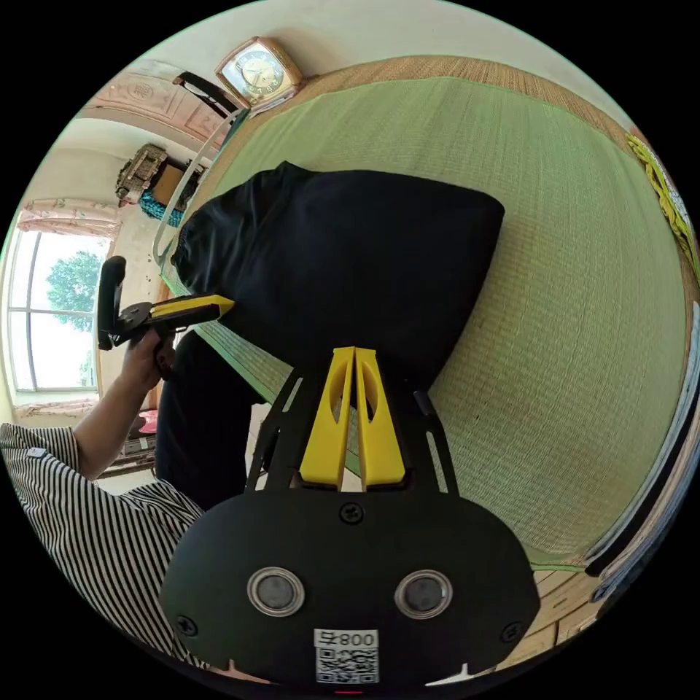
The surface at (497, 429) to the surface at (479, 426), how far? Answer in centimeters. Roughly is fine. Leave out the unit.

2

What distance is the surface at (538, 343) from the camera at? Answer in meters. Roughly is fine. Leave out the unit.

0.15

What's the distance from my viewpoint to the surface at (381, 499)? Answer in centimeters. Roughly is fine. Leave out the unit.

5

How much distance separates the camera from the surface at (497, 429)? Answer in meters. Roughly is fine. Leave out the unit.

0.16

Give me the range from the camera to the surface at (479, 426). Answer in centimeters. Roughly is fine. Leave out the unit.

17

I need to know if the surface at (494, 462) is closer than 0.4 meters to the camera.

Yes.

